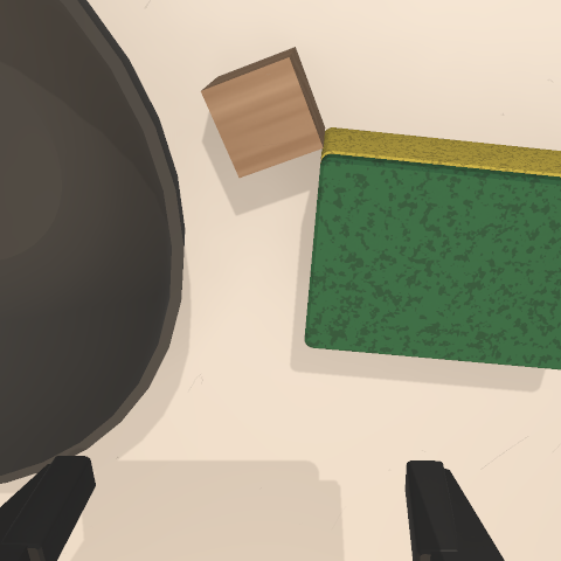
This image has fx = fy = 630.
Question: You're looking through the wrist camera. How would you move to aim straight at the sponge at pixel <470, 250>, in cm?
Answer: Right 5.3 cm, up 1.9 cm

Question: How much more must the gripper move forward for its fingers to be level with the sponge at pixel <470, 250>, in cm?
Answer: Around 7.0 cm

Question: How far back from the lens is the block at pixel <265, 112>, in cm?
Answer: Around 17.4 cm

